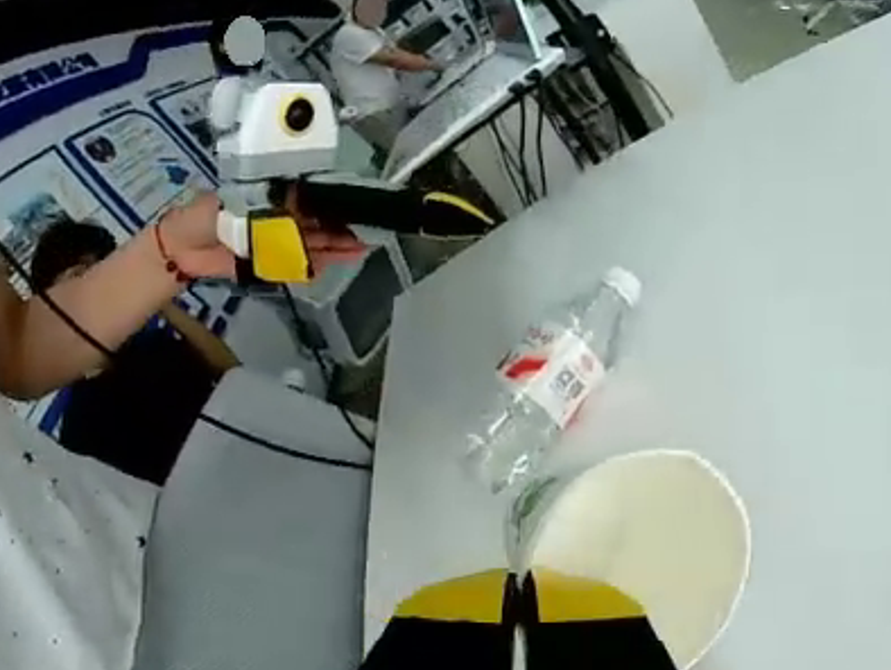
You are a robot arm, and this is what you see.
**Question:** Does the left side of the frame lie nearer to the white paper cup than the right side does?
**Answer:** no

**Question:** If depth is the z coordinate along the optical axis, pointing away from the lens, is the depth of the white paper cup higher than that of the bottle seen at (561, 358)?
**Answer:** no

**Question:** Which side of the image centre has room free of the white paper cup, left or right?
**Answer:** left

